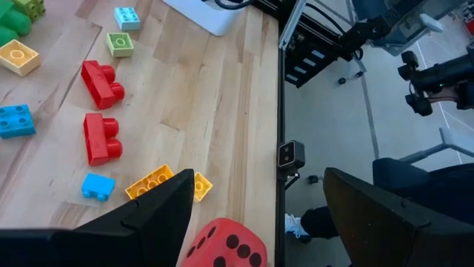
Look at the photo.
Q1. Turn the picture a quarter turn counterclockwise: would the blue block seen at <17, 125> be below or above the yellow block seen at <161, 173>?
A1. below

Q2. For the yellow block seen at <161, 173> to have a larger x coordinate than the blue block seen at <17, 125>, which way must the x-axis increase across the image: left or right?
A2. right

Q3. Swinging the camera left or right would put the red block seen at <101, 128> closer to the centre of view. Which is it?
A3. left

